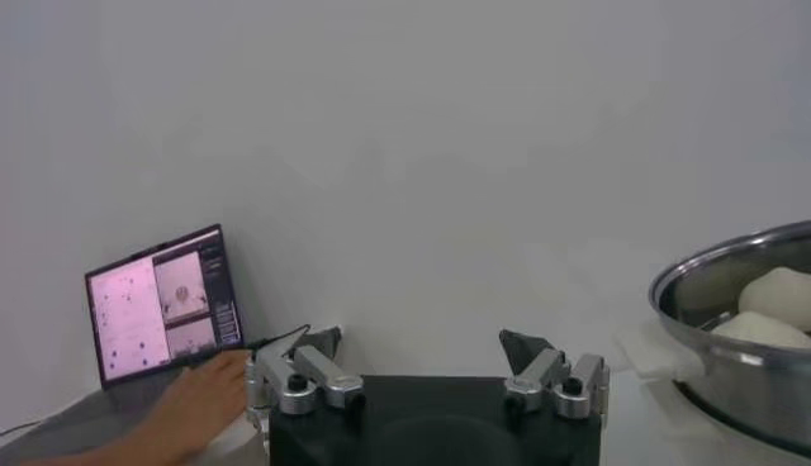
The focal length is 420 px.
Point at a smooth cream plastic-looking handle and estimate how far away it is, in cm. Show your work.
Position in the image: (660, 358)
Edge pixels: (634, 370), (678, 342)
Apparent size = sqrt((678 - 634)^2 + (370 - 342)^2) = 52 px
Actual size ≈ 4.4 cm
Depth = focal length * actual size / apparent size = 420 * 4.4 / 52 = 35.5 cm
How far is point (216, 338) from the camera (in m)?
0.782
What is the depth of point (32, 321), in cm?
96.7
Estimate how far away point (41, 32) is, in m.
0.865
